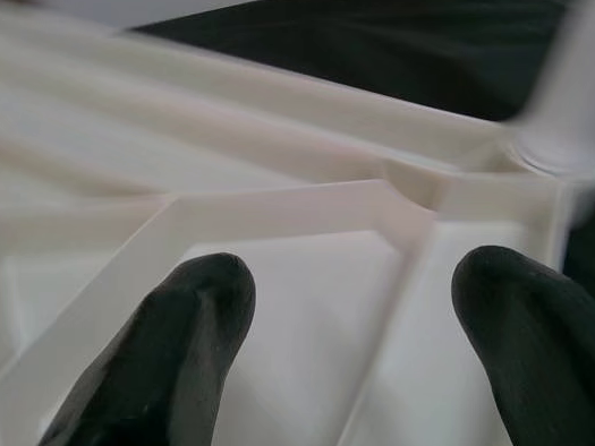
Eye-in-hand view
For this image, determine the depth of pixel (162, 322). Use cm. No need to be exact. Around 7 cm.
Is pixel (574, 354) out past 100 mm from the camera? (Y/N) N.
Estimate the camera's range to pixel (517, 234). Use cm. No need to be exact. That's 20 cm.
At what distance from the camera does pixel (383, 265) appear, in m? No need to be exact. That's 0.20 m.
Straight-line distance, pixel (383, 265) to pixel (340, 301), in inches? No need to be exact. 1 in
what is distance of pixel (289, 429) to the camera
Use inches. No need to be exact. Looks like 5 in.
